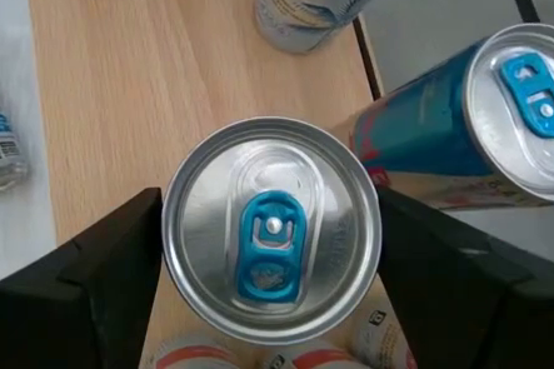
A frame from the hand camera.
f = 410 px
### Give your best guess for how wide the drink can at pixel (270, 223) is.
2.0 inches.

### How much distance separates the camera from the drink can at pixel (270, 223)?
3.7 inches.

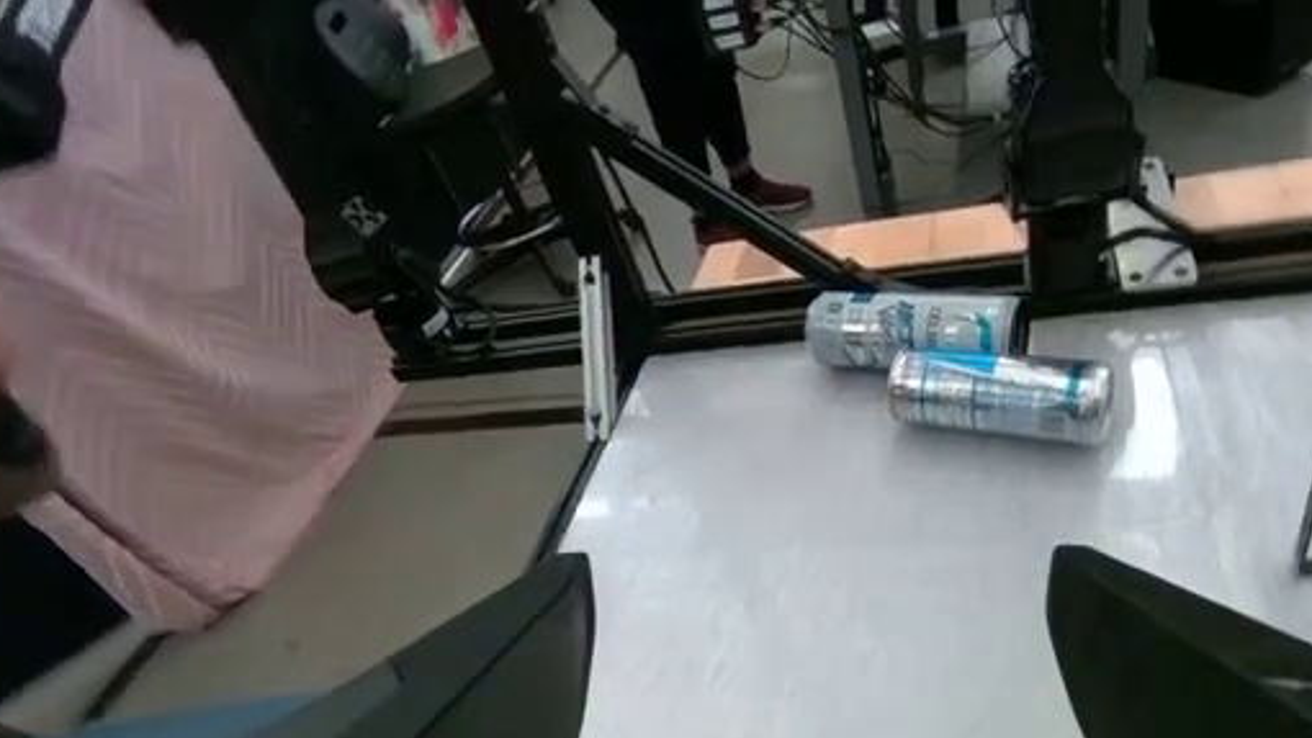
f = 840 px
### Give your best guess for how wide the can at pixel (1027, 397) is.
1.9 inches.

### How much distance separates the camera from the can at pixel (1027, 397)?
20.3 inches.

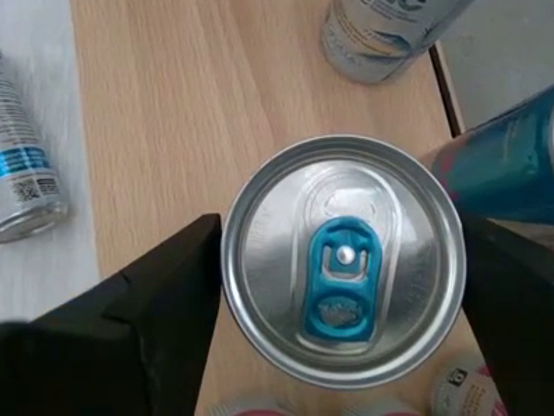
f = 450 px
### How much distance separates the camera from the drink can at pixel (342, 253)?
3.7 inches.

